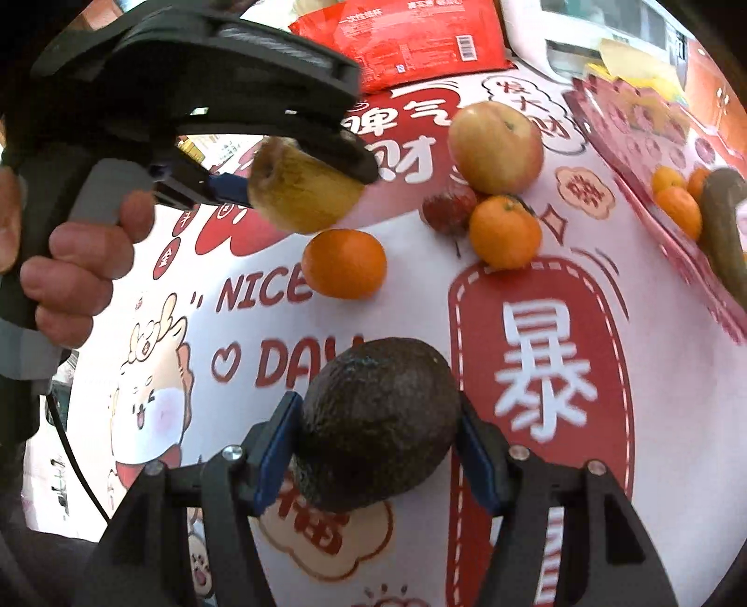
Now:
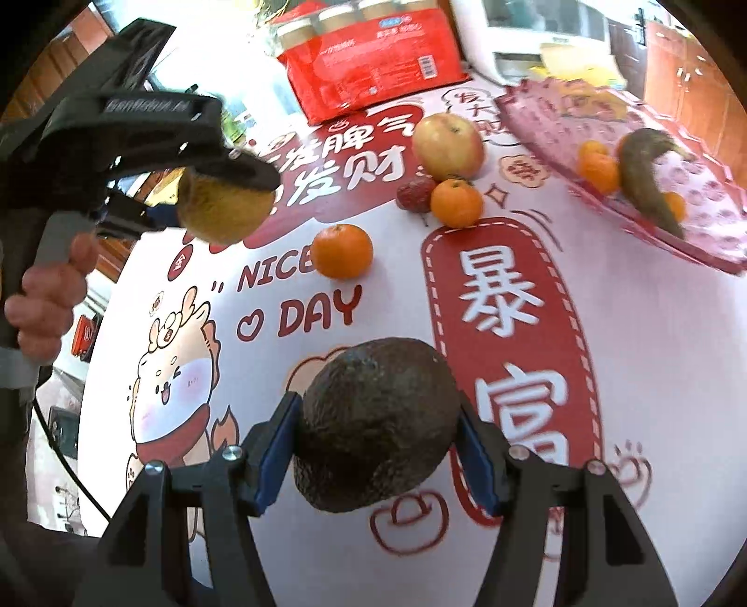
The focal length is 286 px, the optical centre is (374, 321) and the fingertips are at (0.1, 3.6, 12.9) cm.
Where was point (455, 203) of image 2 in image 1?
[506, 238]
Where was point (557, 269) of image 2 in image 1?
[620, 346]
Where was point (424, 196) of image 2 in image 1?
[460, 216]
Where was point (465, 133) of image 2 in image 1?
[523, 131]
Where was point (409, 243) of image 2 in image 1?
[433, 280]
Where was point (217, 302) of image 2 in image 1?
[194, 321]
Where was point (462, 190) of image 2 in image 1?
[519, 220]
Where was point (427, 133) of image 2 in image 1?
[474, 125]
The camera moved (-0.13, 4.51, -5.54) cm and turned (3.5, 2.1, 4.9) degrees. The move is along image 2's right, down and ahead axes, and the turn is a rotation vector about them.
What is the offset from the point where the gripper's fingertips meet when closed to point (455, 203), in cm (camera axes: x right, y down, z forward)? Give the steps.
In image 1: (506, 238)
Lens distortion: too large to triangulate
Depth by eye ~ 18.5 cm
Right of the camera ~ 5.8 cm
Down from the camera ~ -8.4 cm
From the fingertips = (right, down, depth) - fingertips = (5.8, -8.4, 18.5) - (0.1, 3.6, 12.9) = (5.7, -12.0, 5.6) cm
Between the fingers? no
